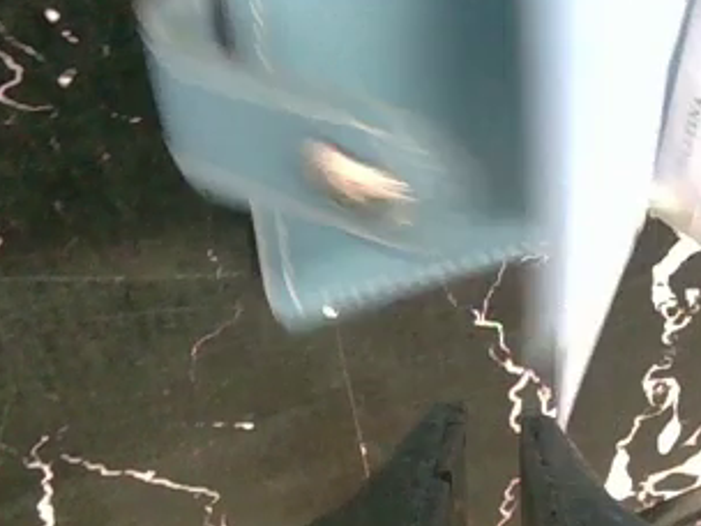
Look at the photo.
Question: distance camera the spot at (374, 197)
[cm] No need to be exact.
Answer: 13 centimeters

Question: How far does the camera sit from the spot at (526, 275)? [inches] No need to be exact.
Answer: 8 inches

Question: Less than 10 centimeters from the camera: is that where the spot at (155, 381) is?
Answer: No

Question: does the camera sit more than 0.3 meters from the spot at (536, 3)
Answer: No

